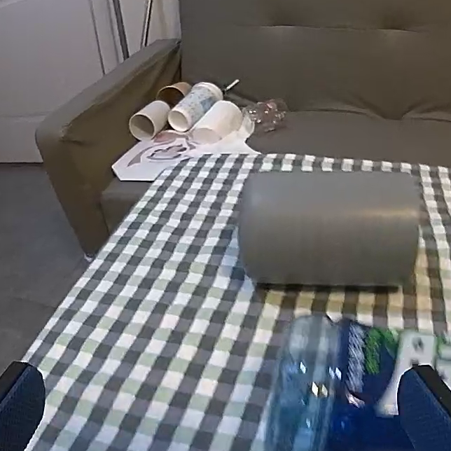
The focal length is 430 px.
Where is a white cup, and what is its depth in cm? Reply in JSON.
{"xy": [202, 95], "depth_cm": 101.4}
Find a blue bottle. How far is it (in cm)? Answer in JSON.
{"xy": [335, 427], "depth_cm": 12.9}
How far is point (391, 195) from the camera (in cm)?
22.5
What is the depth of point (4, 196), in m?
1.55
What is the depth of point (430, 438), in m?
0.09
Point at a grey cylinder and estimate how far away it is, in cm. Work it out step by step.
Position in the image: (319, 228)
Edge pixels: (239, 228), (418, 228)
Size in the image = 418 - 239 = 179 px
Real size ≈ 10.0 cm
Depth = focal length × real size / size in the image = 430 × 10.0 / 179 = 24.0 cm
